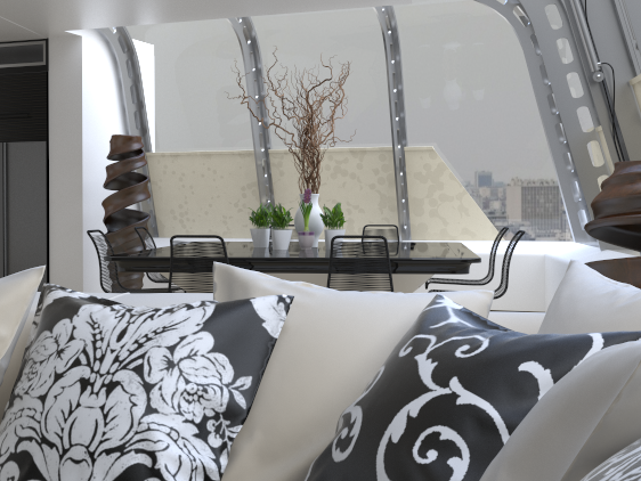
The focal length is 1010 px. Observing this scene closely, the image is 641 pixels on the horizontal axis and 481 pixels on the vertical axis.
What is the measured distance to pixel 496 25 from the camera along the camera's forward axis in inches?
393

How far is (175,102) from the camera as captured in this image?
11.4 meters

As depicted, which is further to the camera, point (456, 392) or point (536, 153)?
point (536, 153)

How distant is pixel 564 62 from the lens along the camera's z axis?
30.4 ft

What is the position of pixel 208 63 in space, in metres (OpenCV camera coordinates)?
(-1.25, -1.97, 11.14)

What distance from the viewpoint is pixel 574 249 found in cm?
941

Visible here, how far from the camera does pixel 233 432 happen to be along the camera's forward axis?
185 centimetres

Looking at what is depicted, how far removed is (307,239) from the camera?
7.88m

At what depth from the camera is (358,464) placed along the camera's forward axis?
1.63 metres

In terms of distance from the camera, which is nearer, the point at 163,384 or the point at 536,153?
the point at 163,384

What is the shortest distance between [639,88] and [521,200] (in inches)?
156

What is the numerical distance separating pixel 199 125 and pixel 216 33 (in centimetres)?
111

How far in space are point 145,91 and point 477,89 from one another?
380 centimetres

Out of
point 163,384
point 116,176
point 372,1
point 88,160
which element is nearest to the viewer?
point 163,384

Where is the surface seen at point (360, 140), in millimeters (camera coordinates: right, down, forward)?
(432, -1072, 10861)

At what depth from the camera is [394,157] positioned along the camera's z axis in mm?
10477

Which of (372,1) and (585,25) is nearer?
(585,25)

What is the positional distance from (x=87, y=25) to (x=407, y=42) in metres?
3.24

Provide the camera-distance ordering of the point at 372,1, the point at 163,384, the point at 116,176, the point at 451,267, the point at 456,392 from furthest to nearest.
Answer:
1. the point at 116,176
2. the point at 372,1
3. the point at 451,267
4. the point at 163,384
5. the point at 456,392

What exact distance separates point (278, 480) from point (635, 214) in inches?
65.3

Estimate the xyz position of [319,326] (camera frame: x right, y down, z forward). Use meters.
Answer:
(0.00, 0.17, 1.99)

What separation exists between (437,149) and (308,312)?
876cm

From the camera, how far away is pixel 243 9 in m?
9.23
